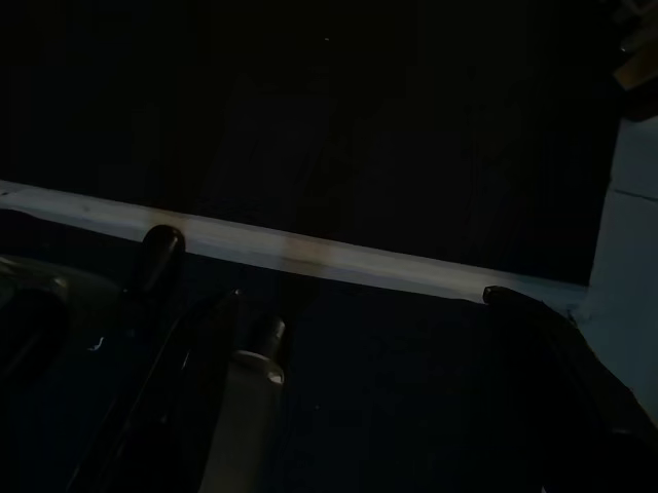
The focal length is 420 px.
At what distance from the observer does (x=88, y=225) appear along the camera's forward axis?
0.732 m

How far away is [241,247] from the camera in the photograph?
71.0 centimetres

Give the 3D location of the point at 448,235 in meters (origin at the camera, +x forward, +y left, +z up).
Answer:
(0.718, -0.205, 0.009)

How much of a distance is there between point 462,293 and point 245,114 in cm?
49.1

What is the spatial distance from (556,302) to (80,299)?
27.58 inches

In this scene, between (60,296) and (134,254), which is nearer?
(60,296)

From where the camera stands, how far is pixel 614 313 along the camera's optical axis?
702 mm

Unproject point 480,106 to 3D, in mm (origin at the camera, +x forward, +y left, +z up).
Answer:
(741, -270, 242)

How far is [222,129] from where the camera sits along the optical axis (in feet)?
2.371

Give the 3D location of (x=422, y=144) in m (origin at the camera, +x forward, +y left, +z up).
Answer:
(0.733, -0.163, 0.171)

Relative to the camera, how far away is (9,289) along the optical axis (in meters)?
0.351

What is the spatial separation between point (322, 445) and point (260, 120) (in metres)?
0.562

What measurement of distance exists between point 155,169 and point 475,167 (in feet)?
1.828

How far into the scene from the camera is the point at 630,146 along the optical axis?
29.10 inches

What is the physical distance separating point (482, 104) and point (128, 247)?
26.99 inches

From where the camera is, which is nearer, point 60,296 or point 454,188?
point 60,296

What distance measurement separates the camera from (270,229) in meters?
0.715

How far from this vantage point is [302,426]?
27.11 inches

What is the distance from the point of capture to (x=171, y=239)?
68.5 cm

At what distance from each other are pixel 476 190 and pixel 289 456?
0.553 m
